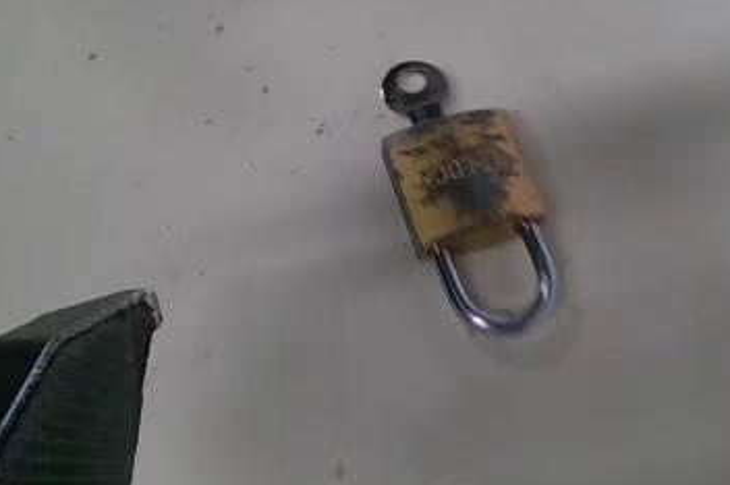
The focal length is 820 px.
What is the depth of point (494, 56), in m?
0.160
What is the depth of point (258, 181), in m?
0.152
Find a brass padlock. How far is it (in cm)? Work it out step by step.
Pixel: (465, 191)
Opposite edges: (406, 216), (525, 174)
Size in pixels = √((525 - 406)² + (216 - 174)²) = 126 px
Physical size ≈ 2.2 cm
Depth = focal length × physical size / size in pixels = 820 × 2.2 / 126 = 14.3 cm
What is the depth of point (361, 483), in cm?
13.0
